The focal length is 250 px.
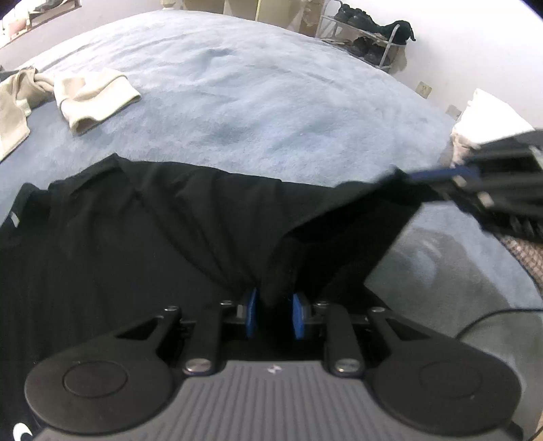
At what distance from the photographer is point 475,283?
199mm

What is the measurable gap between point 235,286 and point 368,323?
94mm

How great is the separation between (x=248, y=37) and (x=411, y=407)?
26.78 inches

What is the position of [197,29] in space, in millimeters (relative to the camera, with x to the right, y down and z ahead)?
(-221, -525, 490)

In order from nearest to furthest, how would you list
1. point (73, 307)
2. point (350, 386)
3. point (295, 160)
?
1. point (350, 386)
2. point (73, 307)
3. point (295, 160)

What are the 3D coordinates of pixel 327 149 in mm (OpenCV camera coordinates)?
(53, -87, 269)

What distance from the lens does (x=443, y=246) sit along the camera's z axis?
0.218 meters

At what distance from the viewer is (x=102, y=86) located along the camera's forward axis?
0.253 metres

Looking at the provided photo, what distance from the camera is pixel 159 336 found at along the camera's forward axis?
2.72 inches

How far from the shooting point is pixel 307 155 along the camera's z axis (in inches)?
10.05

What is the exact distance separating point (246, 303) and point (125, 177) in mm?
174

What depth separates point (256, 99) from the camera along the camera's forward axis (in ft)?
0.999

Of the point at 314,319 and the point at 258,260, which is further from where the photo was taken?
the point at 258,260

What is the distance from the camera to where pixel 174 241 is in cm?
17.1

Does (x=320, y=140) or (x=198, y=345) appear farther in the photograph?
(x=320, y=140)

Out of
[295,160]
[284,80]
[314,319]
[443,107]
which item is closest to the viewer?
[314,319]

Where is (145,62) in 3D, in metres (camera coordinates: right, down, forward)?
(-0.249, -0.306, 0.343)

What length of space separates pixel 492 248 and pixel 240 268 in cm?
29.0

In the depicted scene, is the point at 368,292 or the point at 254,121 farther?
the point at 254,121

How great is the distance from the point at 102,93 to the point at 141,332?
35.0 cm

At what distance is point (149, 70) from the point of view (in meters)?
0.324

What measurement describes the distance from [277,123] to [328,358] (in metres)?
0.269

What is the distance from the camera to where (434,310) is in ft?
0.591
